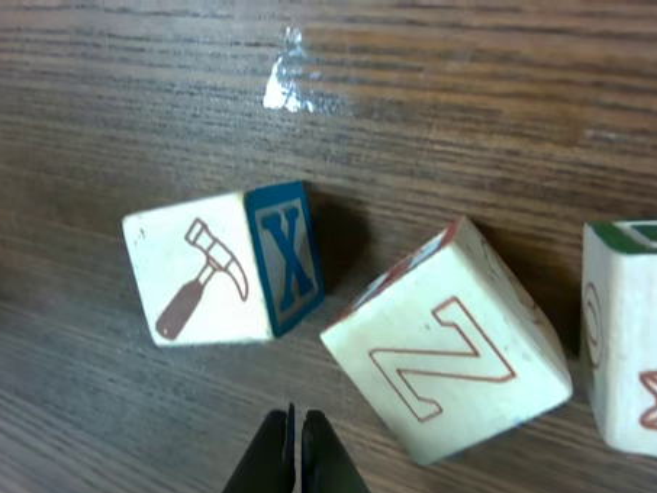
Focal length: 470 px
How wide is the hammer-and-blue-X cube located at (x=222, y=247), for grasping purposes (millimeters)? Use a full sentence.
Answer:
A gripper closing on the hammer-and-blue-X cube located at (x=222, y=247) needs an opening of about 28 mm.
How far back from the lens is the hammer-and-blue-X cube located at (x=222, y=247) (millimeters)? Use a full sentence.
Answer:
The distance from the camera to the hammer-and-blue-X cube located at (x=222, y=247) is 88 mm.
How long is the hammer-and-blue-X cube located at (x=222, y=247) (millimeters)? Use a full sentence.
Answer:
In real life, the hammer-and-blue-X cube located at (x=222, y=247) is about 39 mm long.
